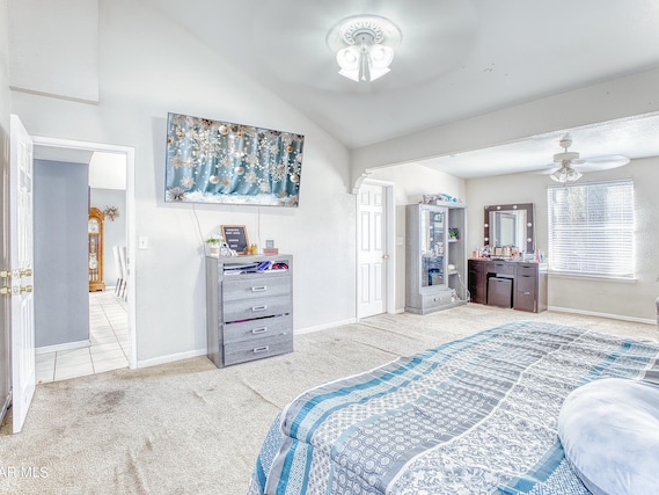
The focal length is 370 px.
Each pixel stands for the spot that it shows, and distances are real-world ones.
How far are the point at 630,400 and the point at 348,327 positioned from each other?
152 inches

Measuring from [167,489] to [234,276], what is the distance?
1903 millimetres

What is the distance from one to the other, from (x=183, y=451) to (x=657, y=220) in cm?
614

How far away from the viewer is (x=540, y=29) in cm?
244

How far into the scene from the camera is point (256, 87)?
398 centimetres

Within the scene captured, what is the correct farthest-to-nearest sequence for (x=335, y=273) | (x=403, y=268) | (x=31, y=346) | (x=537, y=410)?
(x=403, y=268)
(x=335, y=273)
(x=31, y=346)
(x=537, y=410)

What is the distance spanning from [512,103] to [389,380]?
2.83 meters

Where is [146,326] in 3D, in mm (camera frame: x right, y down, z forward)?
(-1692, 731, 3435)

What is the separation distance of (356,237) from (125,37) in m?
3.25

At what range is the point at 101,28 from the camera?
3134 mm

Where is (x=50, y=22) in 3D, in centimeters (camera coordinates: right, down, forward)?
(-212, -171, 284)

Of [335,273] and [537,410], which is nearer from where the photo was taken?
[537,410]

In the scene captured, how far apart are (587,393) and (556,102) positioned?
2723mm

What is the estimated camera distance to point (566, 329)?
219 centimetres

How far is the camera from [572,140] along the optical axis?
13.5ft

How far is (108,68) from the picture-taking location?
3.19 m

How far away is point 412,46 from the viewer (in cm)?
283

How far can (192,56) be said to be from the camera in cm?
360

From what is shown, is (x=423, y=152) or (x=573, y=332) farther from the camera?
(x=423, y=152)

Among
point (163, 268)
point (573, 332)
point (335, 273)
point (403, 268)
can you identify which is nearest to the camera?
point (573, 332)

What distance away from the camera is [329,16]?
2648 mm

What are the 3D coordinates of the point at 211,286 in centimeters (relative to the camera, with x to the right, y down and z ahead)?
(-115, 39, 361)

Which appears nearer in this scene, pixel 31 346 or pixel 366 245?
pixel 31 346
